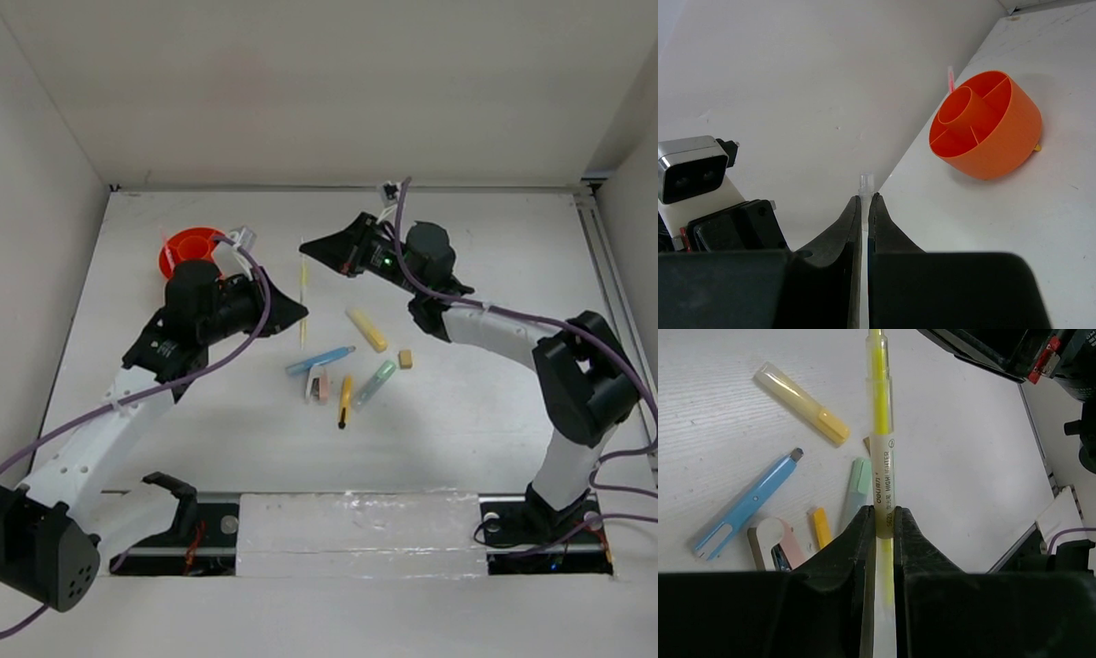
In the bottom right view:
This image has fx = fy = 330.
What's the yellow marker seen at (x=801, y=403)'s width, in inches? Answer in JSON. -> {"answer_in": 1.0}
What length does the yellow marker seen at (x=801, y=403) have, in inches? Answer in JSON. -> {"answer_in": 4.6}
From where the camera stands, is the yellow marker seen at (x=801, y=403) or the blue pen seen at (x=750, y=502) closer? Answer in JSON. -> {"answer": "blue pen"}
